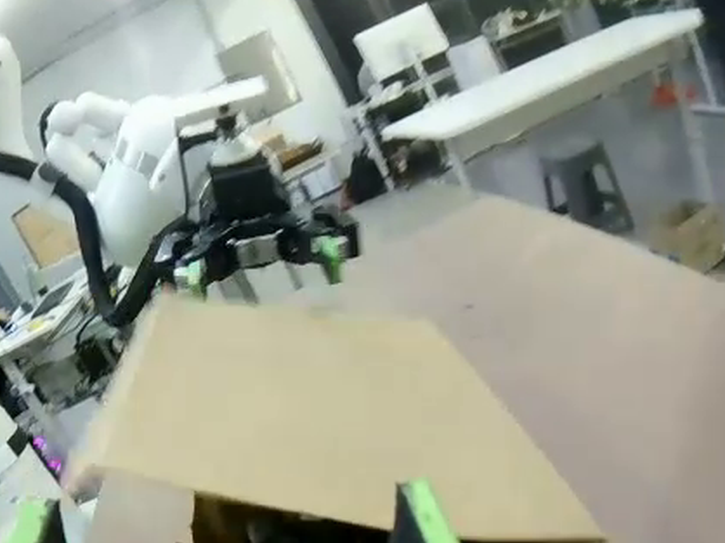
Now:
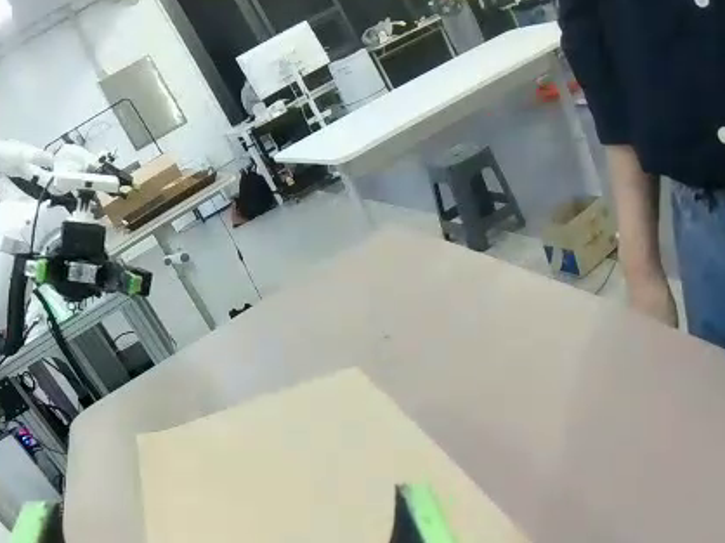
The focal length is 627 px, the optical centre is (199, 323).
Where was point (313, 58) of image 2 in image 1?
[432, 42]
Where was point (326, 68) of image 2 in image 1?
[445, 53]
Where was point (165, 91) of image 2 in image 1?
[282, 67]
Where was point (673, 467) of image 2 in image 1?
out of view
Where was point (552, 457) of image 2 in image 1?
[647, 447]
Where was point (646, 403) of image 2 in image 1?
out of view
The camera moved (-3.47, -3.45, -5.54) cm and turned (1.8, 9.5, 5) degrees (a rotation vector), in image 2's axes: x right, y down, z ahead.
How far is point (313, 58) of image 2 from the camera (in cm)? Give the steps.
Same point in image 1: (432, 42)
Lens distortion: too large to triangulate
Estimated depth ≈ 448.9 cm
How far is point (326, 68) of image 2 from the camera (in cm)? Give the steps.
Same point in image 1: (445, 53)
Lens distortion: too large to triangulate
Estimated depth ≈ 453.2 cm
